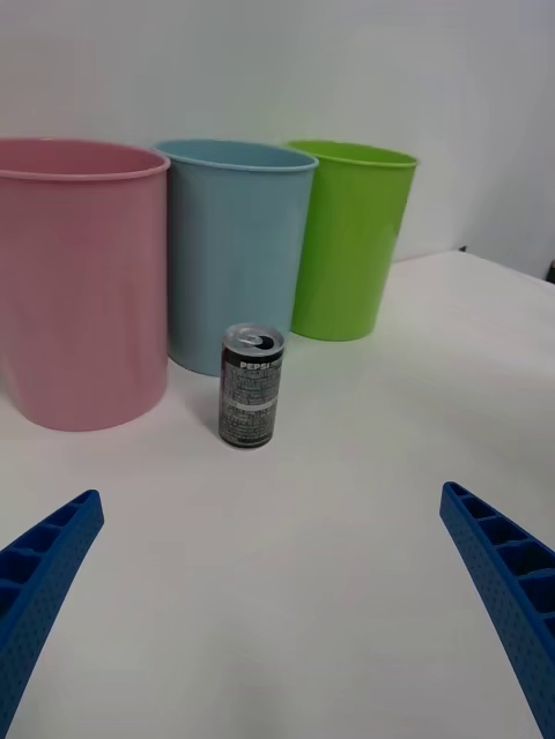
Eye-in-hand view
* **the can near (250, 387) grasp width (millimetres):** 52
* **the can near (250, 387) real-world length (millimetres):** 112
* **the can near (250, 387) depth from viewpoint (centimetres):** 37.5
